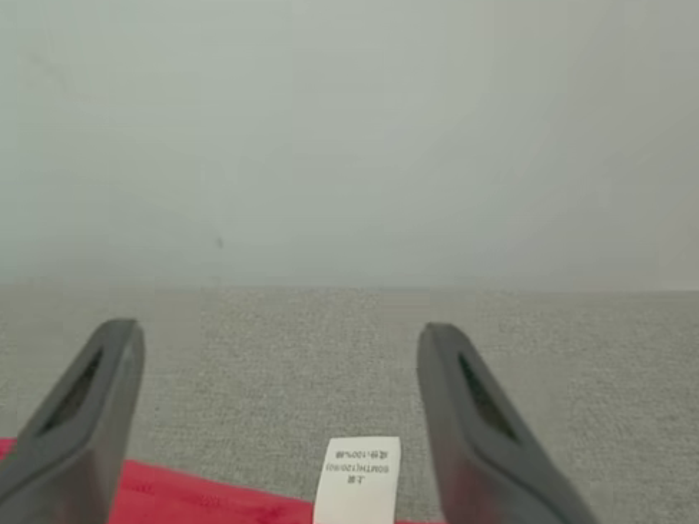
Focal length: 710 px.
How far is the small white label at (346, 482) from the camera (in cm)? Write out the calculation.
True size ≈ 2.7 cm
Endpoints: (319, 480), (396, 487)
Size in pixels = √((396 − 319)² + (487 − 480)²) = 77 px
Distance from the camera = focal length × true size ÷ size in pixels = 710 × 2.7 ÷ 77 = 24.9 cm
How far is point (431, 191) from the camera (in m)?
0.616
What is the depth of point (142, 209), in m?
0.661
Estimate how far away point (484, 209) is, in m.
0.621
